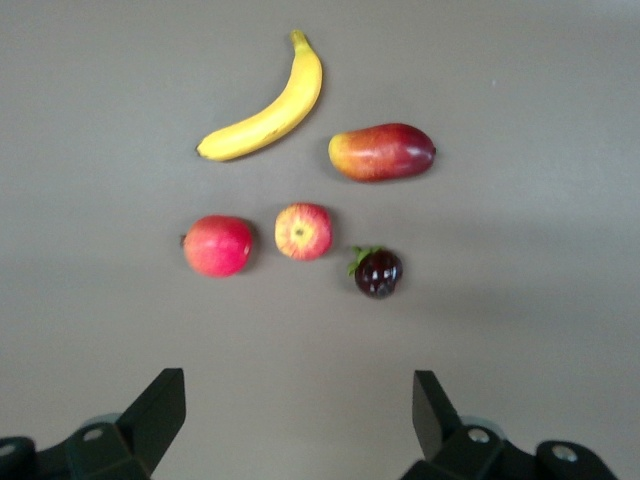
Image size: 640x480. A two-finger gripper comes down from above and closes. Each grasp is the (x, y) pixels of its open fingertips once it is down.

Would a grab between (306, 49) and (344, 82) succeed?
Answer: No

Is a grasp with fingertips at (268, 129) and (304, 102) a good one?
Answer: No

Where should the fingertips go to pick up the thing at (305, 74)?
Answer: [[261, 104], [299, 137]]

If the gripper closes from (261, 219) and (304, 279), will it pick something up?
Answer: No

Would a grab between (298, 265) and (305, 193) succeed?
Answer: Yes

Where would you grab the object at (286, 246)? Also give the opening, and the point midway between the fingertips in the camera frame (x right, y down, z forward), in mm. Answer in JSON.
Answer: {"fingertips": [[281, 201], [330, 258]], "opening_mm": 90, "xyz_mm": [-21, -17, 468]}

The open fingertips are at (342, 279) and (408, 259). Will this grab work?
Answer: Yes

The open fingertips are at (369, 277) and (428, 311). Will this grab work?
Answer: No

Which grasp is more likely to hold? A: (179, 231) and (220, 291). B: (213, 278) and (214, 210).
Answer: B

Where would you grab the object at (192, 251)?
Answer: [[204, 211], [233, 279]]

